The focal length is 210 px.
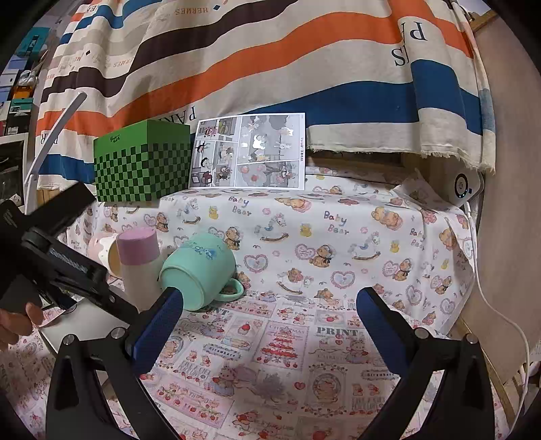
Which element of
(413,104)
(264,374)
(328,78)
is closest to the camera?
(264,374)

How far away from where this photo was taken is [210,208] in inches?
11.56

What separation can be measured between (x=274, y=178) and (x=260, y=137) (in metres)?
0.090

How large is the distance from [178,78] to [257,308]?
0.472 metres

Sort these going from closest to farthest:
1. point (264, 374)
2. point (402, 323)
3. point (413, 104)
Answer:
point (402, 323)
point (264, 374)
point (413, 104)

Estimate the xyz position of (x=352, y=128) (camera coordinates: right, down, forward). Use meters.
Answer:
(0.126, -0.153, 0.276)

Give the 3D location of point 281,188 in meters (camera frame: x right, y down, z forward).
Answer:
(0.019, -0.071, 0.363)

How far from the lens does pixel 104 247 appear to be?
11.22 inches

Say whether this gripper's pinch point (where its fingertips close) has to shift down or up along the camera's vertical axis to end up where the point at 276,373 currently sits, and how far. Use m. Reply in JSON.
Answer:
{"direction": "down", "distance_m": 0.110}

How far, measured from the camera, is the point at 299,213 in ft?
0.882

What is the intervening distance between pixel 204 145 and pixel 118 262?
0.940 ft

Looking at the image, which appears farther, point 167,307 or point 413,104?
point 413,104

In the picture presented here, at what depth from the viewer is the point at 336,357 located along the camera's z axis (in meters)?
0.191

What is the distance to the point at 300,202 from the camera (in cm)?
27.2

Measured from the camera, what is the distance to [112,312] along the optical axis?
0.122 metres

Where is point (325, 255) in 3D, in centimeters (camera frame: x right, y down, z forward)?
(7.6, 3.7, 28.2)

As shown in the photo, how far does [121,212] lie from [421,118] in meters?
0.500

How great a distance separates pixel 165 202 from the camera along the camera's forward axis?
30.8cm

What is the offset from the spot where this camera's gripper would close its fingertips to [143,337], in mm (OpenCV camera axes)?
(-52, 7, -66)

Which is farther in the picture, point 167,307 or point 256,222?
point 256,222

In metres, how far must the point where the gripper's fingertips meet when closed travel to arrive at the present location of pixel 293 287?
0.193

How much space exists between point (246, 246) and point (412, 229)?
24.4 centimetres

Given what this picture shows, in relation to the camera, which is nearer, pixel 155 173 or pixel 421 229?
pixel 421 229

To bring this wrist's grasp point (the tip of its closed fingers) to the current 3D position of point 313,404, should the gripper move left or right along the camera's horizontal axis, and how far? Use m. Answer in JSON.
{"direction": "right", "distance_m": 0.038}

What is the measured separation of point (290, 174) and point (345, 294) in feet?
0.738

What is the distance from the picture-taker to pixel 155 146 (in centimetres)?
28.0

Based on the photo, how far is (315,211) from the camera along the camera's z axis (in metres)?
0.265
